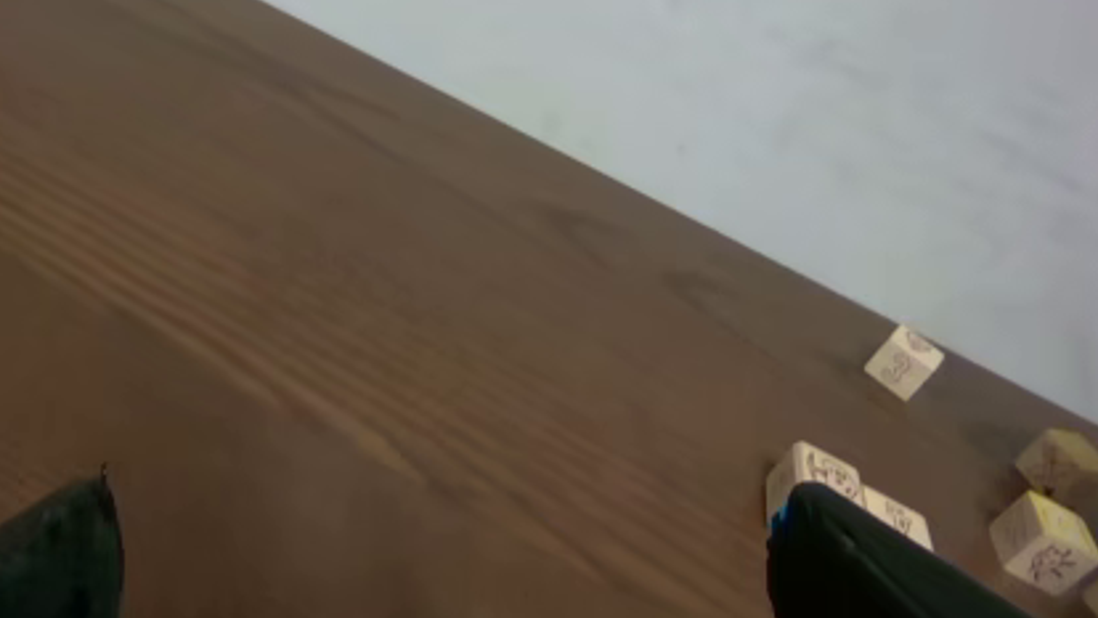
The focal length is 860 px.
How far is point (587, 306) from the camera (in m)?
0.471
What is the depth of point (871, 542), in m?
0.077
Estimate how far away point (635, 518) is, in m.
0.355
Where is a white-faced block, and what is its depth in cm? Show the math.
Location: (1040, 537)
Opposite edges: (1008, 572), (1077, 518)
Apparent span = √((1077 − 1008)² + (572 − 518)²) = 88 px
Physical span ≈ 4.3 cm
Depth = focal length × physical span / apparent span = 860 × 4.3 / 88 = 42.0 cm
